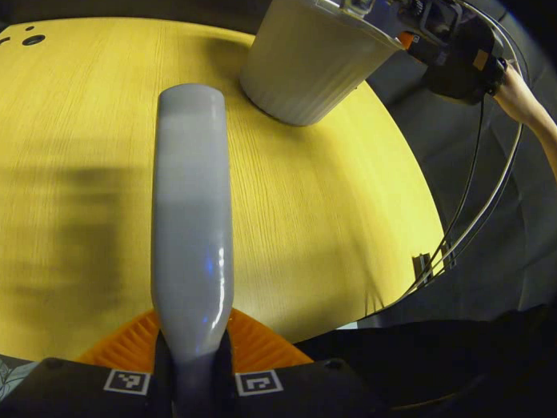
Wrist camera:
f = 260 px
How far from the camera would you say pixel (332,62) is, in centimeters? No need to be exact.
The depth is 28 cm.
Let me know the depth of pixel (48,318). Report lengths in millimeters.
Roughly 146 mm.
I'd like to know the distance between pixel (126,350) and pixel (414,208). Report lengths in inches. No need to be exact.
Roughly 22 in in a straight line.
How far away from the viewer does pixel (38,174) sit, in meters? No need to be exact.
I'd say 0.18 m.
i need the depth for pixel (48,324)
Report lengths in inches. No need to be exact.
It's roughly 6 in from the lens.
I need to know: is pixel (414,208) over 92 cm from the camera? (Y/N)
N
